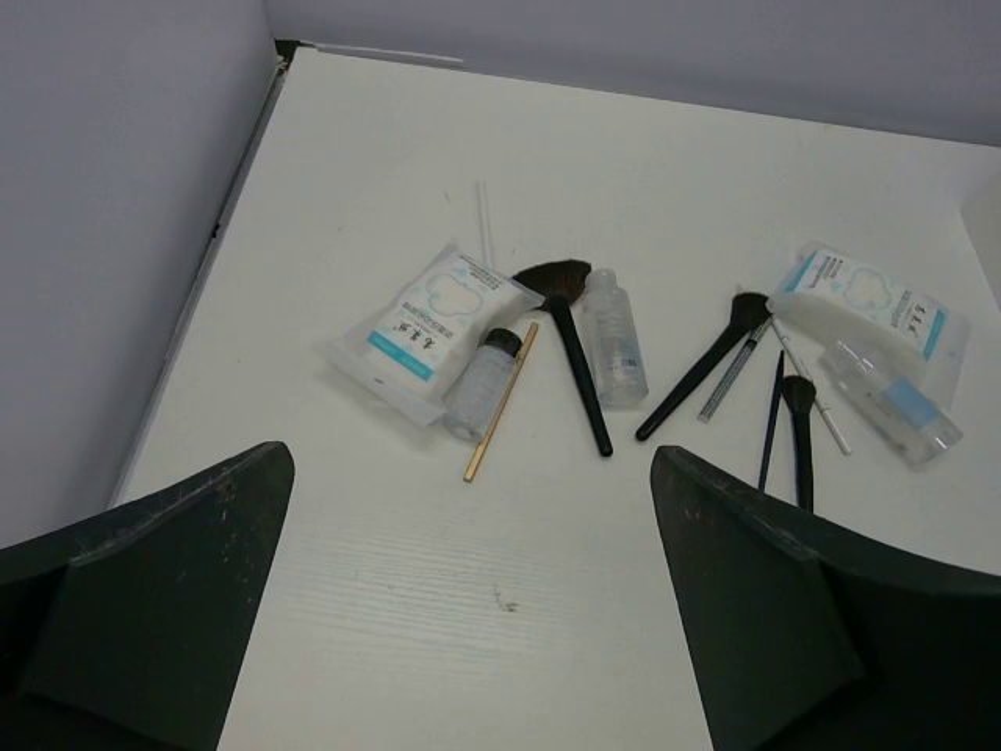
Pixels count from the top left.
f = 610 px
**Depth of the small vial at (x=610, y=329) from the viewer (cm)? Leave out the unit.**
49.0

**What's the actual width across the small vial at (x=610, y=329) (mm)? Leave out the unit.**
37

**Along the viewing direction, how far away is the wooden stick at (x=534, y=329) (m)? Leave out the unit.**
0.522

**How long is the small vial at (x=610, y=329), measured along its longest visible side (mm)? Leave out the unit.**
120

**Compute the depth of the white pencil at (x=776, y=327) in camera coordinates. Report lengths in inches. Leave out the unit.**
21.4

